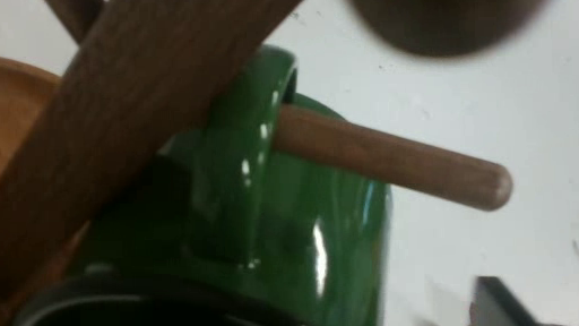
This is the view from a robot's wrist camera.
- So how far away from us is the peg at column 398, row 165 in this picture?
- 0.129 m
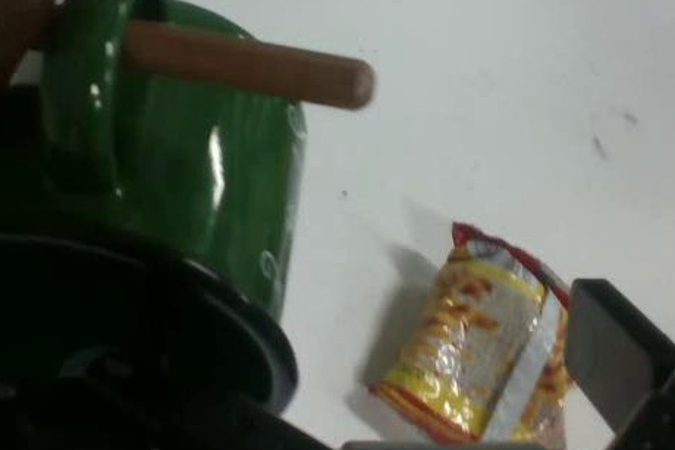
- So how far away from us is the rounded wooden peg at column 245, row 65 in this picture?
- 0.158 m
